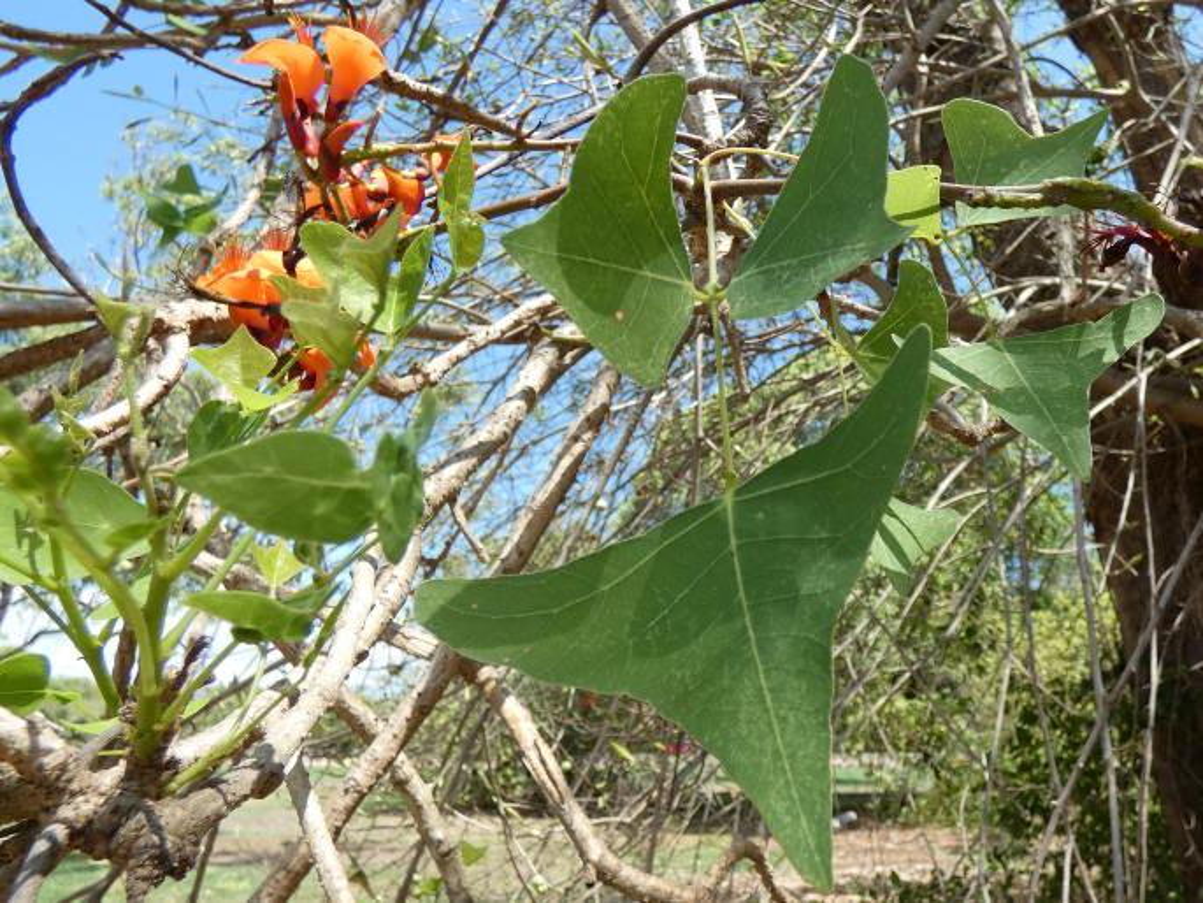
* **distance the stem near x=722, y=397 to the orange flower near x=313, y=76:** 165 mm
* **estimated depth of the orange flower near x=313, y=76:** 467 mm
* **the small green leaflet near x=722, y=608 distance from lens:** 325 mm
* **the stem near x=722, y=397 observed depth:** 365 mm
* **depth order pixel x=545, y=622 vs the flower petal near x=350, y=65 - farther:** the flower petal near x=350, y=65
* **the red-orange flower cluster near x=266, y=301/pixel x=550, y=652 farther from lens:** the red-orange flower cluster near x=266, y=301
